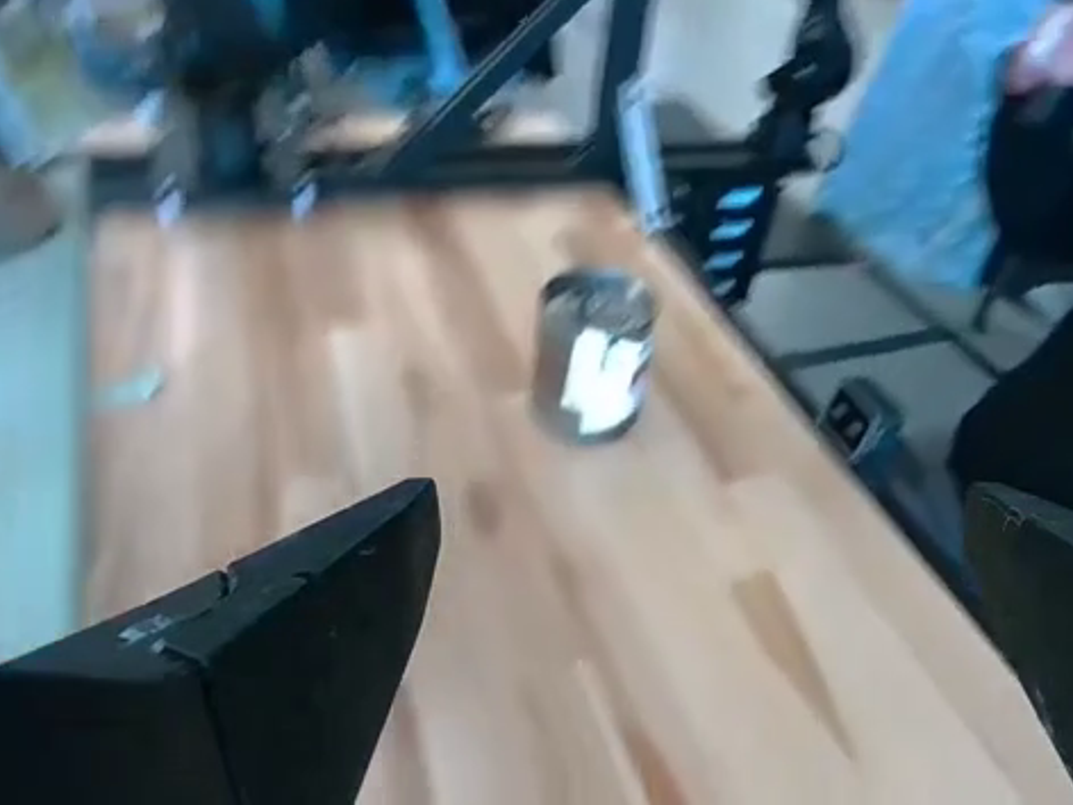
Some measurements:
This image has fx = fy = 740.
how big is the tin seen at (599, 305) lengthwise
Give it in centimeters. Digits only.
11.9
